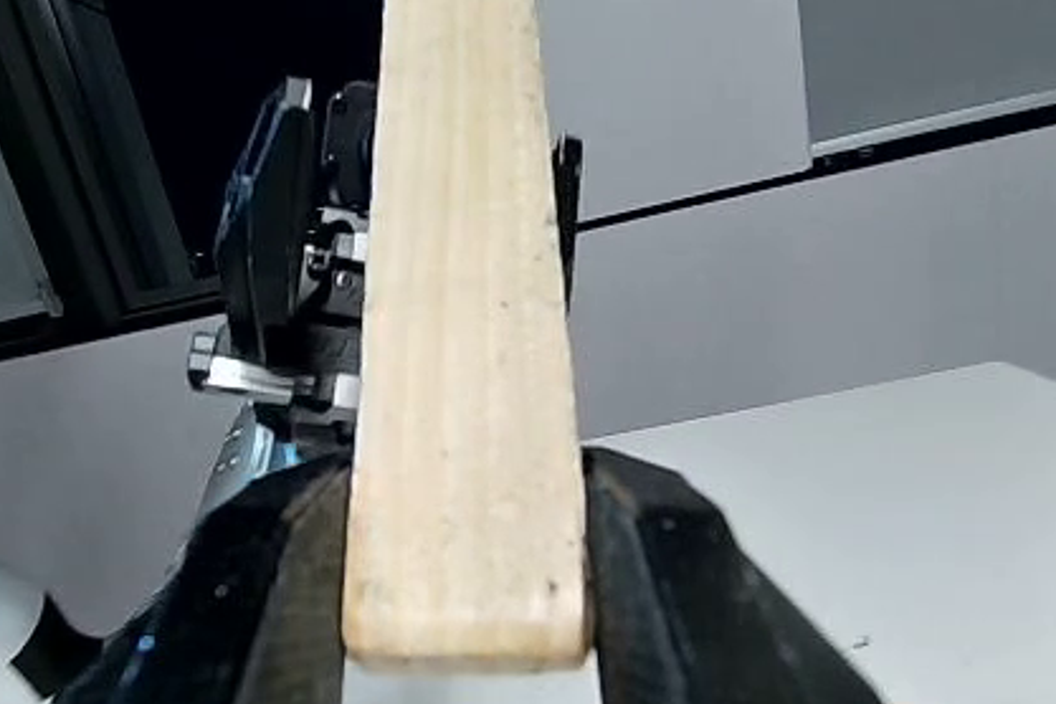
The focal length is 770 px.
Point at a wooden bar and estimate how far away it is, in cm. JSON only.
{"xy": [467, 472], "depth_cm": 9.3}
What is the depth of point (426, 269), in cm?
10.9
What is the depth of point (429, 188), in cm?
11.5
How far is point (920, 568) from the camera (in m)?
0.539
